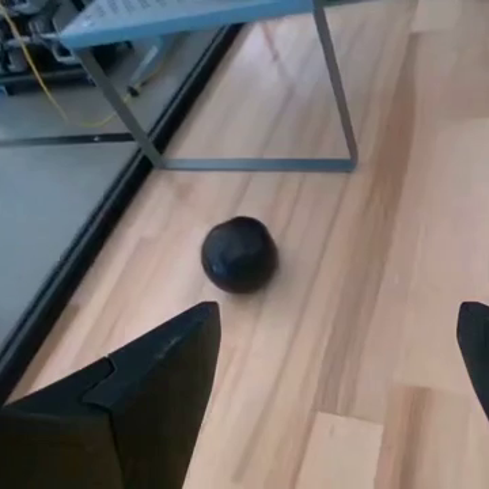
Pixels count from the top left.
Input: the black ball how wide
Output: approx. 5.4cm
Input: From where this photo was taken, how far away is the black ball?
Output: approx. 31.0cm
